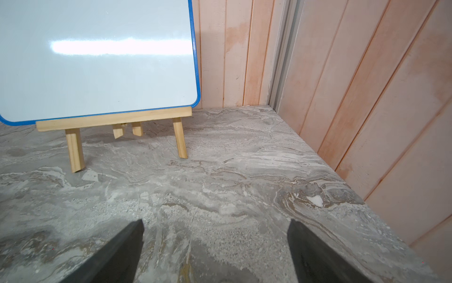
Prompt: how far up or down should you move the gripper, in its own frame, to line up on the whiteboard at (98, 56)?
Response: A correction of 86 mm up.

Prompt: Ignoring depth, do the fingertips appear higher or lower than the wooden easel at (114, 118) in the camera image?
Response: The fingertips are lower in the camera image.

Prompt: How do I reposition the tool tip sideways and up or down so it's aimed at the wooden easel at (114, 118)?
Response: 160 mm left and 6 mm up, then it's aligned.

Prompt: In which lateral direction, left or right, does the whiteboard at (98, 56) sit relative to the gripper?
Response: Left.

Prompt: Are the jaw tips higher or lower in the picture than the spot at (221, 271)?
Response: In the picture, the jaw tips appear higher than the spot at (221, 271).

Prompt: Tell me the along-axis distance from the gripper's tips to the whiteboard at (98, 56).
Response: Looks like 201 mm.

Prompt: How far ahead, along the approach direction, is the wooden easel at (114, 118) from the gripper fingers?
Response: Estimated 167 mm.

